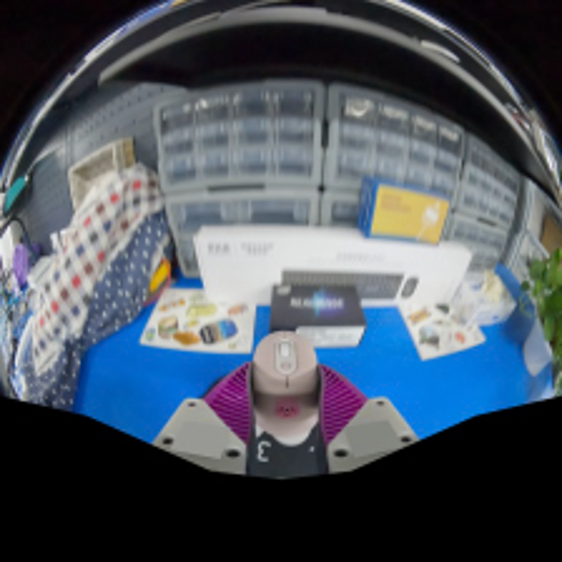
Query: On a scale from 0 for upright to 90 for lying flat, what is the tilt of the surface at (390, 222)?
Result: About 1°
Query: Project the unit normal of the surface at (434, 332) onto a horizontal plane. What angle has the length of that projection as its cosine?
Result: About 90°
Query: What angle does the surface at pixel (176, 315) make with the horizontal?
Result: About 0°
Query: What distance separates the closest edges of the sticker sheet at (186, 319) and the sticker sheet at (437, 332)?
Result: About 28.0cm
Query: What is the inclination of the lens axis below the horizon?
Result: About 38°
